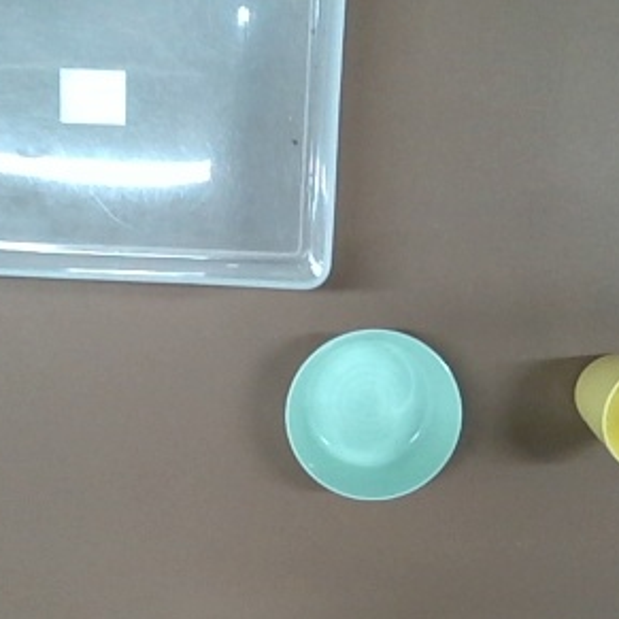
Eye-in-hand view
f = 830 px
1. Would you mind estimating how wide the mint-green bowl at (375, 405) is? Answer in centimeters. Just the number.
12.4
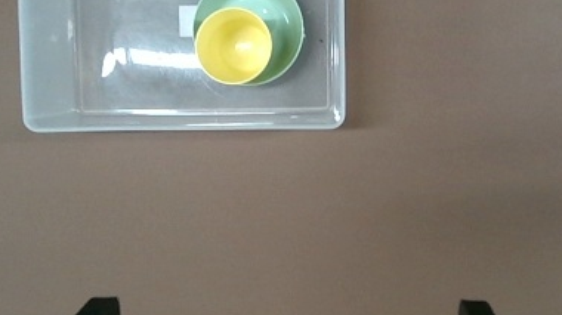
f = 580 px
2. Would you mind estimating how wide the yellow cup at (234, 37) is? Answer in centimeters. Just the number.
7.7
